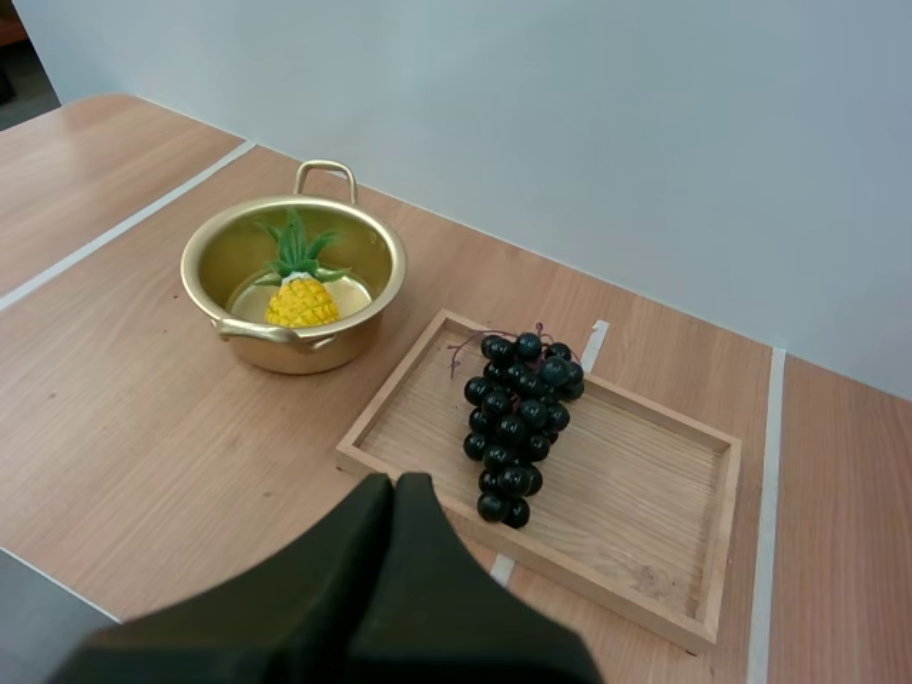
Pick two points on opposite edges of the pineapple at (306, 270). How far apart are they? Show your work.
Real size ≈ 6.4 cm
Edge pixels: (267, 265), (341, 276)
Size in pixels = √((341 − 267)² + (276 − 265)²) = 75 px
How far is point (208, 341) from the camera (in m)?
0.447
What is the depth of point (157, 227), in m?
0.530
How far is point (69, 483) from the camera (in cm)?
35.6
